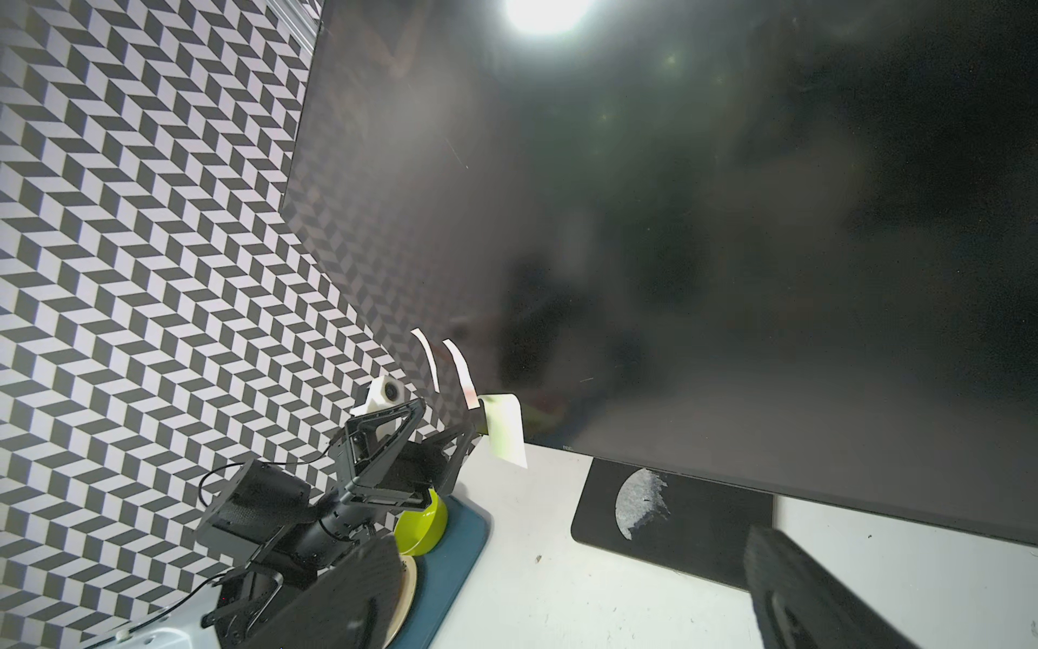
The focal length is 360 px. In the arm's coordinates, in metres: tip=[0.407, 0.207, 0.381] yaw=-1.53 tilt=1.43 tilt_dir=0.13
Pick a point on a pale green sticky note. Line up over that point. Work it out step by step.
Pale green sticky note: at (503, 409)
Going straight down, the gripper lands: below the image
Gap right in the image ~ -0.122 m
Gap up in the image ~ 0.206 m
Image right, in the arm's axes = (cos(yaw), sin(yaw)) = (cos(-1.53), sin(-1.53)) = (0.041, -0.999)
Image up, in the arm's axes = (-sin(yaw), cos(yaw)) = (0.999, 0.041)
Move = gap right * image right + gap up * image up = -0.122 * (0.041, -0.999) + 0.206 * (0.999, 0.041) = (0.201, 0.130) m
New position = tip + move = (0.407, 0.207) + (0.201, 0.130) = (0.608, 0.337) m
Length of the move = sqrt(0.201**2 + 0.130**2) = 0.239 m
Lined up already (within 0.02 m)? 0.239 >= 0.02, so no
